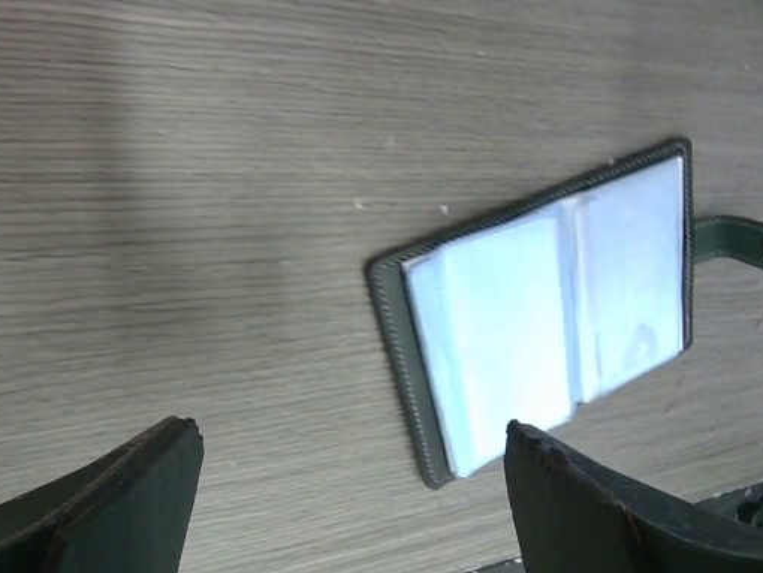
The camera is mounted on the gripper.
Input: Side of the black card holder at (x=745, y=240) with respect to the end effector: left or right?
a. right b. left
Output: a
Input: How far should the end effector advance along its axis to be level with the black card holder?
a. 64.7 centimetres b. 21.8 centimetres c. 37.5 centimetres d. 12.6 centimetres
Output: d
